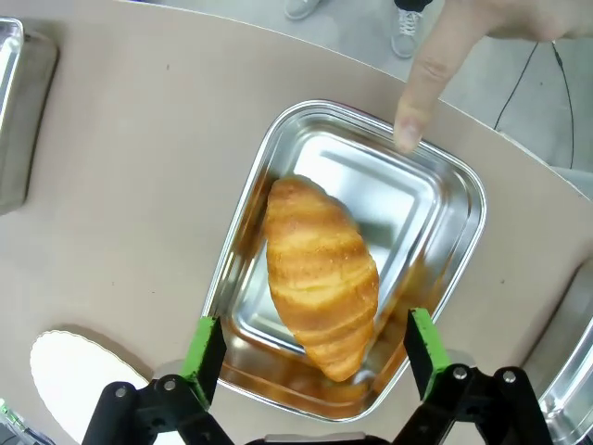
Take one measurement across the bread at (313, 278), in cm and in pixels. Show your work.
True size ≈ 6.5 cm
Endpoints: (273, 299), (368, 251)
Apparent size = √((368 − 273)² + (299 − 251)²) = 106 px
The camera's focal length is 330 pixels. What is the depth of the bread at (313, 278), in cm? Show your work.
Distance from the camera = focal length × true size ÷ apparent size = 330 × 6.5 ÷ 106 = 20.2 cm
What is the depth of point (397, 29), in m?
0.95
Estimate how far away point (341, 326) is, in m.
0.20
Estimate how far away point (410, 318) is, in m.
0.13
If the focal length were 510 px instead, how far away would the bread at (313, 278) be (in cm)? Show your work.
Distance from the camera = focal length × true size ÷ apparent size = 510 × 6.5 ÷ 106 = 31.3 cm
